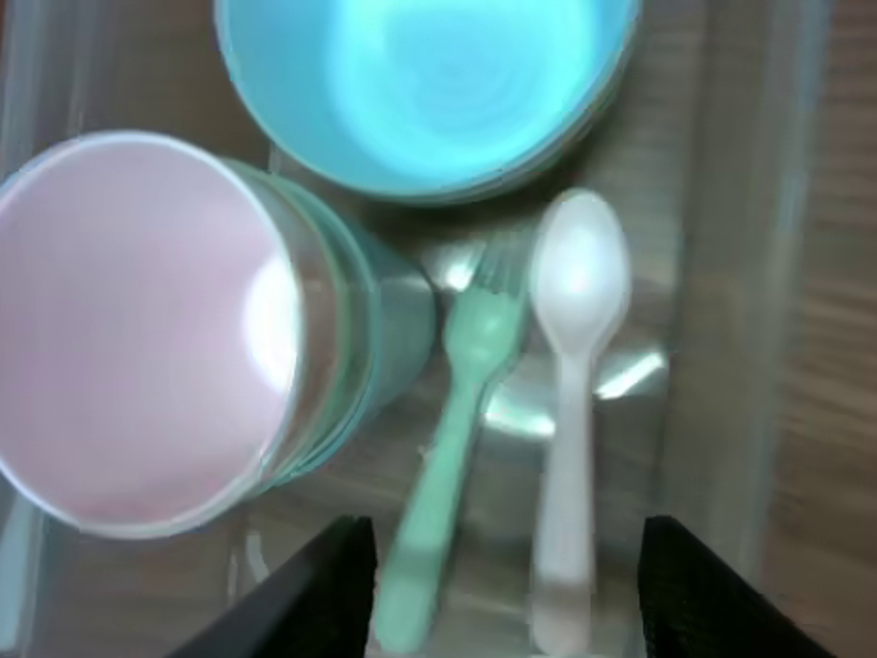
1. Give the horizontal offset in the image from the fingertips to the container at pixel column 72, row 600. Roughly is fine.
About 19cm to the left, I think.
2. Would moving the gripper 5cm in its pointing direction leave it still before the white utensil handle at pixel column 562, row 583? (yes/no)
Yes.
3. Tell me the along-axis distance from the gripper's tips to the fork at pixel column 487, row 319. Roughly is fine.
Approximately 13cm.
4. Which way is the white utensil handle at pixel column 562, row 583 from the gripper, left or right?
right
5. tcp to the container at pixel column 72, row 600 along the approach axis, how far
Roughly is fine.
Around 12cm to go.
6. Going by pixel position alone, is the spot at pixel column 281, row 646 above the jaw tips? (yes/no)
No.
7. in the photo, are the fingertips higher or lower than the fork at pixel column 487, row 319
The fingertips are lower in the photo.
